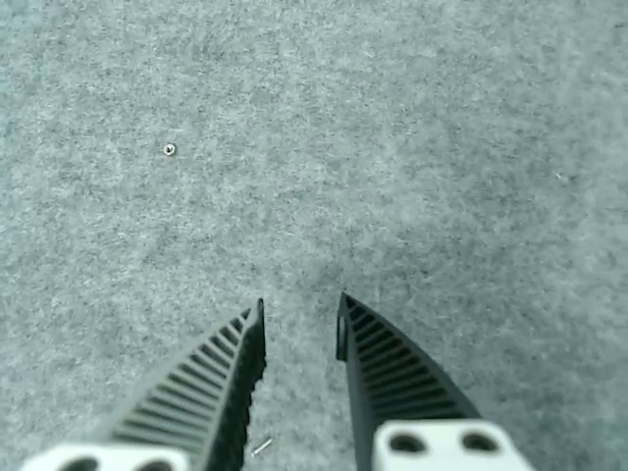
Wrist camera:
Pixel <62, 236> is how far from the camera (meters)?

0.177

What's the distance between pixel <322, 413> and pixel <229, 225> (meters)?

0.080

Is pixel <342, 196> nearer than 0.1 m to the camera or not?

No.

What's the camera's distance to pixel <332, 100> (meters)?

0.180

